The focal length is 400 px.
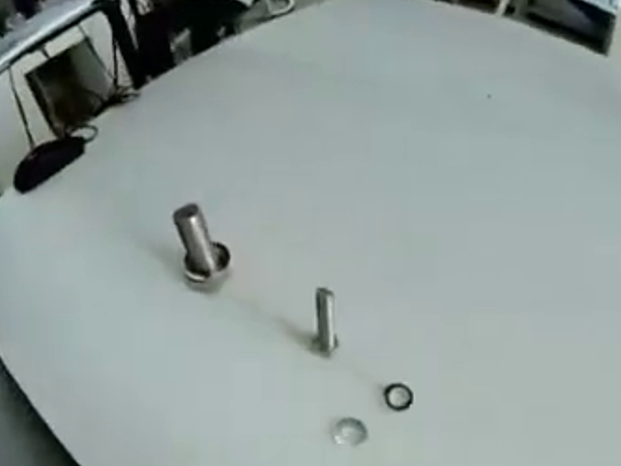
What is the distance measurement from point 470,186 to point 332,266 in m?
0.165

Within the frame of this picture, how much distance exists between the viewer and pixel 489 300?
0.266 metres

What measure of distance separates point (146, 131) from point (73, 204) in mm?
141

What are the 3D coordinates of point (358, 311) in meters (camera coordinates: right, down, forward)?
(0.033, 0.052, 0.265)

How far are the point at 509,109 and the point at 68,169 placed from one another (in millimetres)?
577

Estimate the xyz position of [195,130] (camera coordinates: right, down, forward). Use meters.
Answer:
(-0.134, -0.129, 0.457)

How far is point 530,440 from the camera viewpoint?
193 mm

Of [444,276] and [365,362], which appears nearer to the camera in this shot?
[365,362]

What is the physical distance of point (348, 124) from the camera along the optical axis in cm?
43.7

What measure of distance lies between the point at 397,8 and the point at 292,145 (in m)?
0.672

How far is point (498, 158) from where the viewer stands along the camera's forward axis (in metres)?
0.388

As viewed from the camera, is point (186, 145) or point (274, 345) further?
point (186, 145)

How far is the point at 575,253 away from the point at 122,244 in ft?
1.322

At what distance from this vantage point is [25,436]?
0.697 feet

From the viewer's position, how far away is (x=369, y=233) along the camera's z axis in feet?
1.039

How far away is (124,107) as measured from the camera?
0.544 m

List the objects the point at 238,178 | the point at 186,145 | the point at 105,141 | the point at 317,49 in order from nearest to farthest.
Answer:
the point at 238,178, the point at 186,145, the point at 105,141, the point at 317,49

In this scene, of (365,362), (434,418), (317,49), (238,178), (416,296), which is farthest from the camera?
(317,49)

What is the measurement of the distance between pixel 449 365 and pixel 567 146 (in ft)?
1.162

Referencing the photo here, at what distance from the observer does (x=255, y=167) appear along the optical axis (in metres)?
0.389

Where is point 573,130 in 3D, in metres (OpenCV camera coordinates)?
(0.357, -0.159, 0.444)

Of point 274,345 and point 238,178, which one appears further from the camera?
point 238,178

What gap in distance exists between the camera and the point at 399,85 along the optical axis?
0.509m
